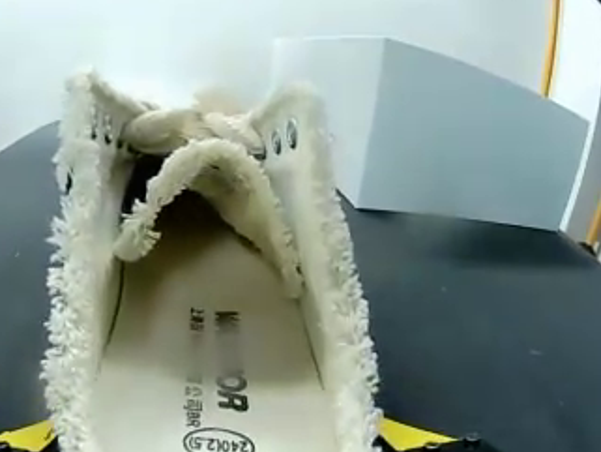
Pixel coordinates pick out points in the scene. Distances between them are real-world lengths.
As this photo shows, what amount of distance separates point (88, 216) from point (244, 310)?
66mm

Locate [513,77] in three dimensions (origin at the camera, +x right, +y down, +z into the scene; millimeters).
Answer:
(995, -690, 1522)

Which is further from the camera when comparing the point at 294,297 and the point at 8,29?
the point at 8,29

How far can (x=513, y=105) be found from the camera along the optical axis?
1.046 ft

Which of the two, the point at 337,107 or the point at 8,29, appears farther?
the point at 8,29

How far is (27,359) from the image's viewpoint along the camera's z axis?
12.0 centimetres

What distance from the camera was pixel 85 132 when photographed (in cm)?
9.1

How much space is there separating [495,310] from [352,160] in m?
0.171

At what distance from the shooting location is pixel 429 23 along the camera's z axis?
1.378m

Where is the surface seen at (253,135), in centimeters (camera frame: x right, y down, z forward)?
(-1.9, -3.8, 16.5)

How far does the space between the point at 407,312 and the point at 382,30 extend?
1.443m

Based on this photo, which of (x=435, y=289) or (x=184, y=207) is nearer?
(x=184, y=207)

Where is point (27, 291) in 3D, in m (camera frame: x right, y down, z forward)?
(-0.132, 0.029, 0.157)

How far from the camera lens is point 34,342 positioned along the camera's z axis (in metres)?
0.129

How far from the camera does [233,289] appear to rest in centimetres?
14.2

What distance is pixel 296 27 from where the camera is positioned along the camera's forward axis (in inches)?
51.75

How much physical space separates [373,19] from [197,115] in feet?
4.663

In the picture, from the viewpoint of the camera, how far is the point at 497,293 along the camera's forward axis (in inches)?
9.41

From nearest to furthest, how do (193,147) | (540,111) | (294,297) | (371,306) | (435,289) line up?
(193,147) → (294,297) → (371,306) → (435,289) → (540,111)

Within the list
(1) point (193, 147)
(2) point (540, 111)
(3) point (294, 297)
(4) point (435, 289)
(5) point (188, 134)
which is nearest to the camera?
(1) point (193, 147)

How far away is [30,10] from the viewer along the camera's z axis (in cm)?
106.1

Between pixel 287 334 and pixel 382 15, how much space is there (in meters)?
1.523

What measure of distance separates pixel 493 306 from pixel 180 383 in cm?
19.8
